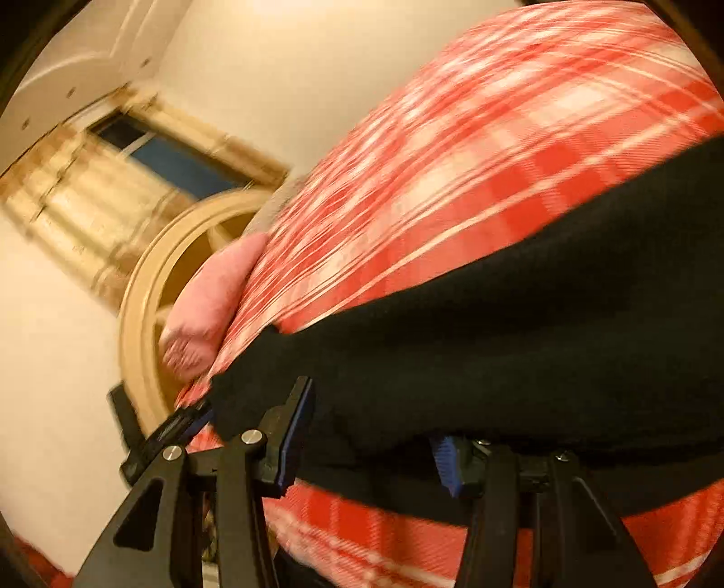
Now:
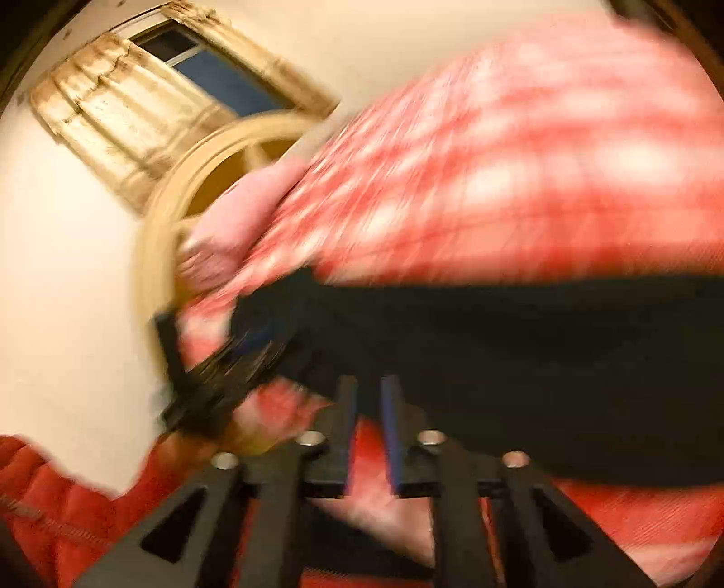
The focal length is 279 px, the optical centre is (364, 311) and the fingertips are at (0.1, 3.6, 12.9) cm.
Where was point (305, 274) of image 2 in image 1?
[270, 331]
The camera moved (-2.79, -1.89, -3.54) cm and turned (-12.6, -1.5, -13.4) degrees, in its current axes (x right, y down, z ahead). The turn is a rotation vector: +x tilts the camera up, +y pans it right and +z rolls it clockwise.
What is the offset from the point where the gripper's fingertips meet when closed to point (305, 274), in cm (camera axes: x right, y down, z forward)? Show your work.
In image 1: (270, 331)
Lens distortion: too large to triangulate
Estimated depth ≈ 37.2 cm
Right of the camera = (x - centre x) · depth / focal length = (305 - 364) · 37.2 / 279 = -7.9 cm
Down from the camera = (y - centre y) · depth / focal length = (274 - 311) · 37.2 / 279 = -4.9 cm
From the fingertips = (right, down, depth) - fingertips = (-7.9, -4.9, 37.2) - (0.1, 3.6, 12.9) = (-8.0, -8.5, 24.3) cm
Would closing now pinch that exact spot? no
